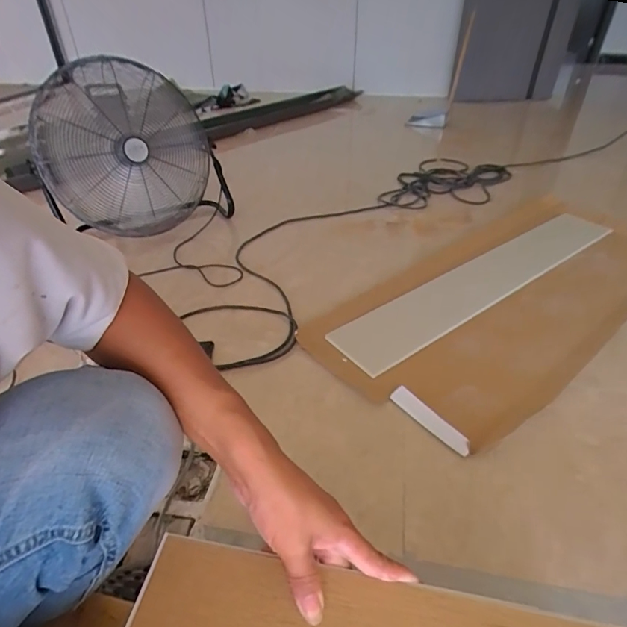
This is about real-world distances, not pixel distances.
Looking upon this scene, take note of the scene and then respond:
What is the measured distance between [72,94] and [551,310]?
140.5 cm

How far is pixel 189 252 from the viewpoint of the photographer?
4.920ft

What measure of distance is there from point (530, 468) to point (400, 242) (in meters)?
0.904

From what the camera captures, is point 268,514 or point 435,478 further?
point 435,478

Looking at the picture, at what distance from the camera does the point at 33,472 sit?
0.262 m

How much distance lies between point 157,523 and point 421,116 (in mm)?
2524

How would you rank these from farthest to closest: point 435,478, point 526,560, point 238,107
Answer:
1. point 238,107
2. point 435,478
3. point 526,560

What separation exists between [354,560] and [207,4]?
2.761m

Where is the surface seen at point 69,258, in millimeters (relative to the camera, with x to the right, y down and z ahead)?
(-171, -38, 293)

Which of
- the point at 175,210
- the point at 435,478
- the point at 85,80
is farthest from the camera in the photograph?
the point at 175,210

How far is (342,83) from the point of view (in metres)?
2.311

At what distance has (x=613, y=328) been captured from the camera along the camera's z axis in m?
1.062

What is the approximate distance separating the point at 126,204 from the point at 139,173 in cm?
10.9

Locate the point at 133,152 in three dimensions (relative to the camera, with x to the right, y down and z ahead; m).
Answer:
(-0.514, -0.461, 1.201)

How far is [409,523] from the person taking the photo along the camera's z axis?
27.86 inches

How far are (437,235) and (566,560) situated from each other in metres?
1.022

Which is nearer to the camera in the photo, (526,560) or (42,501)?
(42,501)

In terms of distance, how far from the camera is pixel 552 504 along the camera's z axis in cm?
70.6

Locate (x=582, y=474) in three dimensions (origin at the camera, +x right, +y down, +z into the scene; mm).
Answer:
(482, 288, 752)

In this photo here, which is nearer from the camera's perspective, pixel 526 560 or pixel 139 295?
pixel 139 295

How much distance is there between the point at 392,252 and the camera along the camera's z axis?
4.732ft

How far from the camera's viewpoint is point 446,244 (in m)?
1.405

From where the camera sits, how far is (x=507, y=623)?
33.0cm
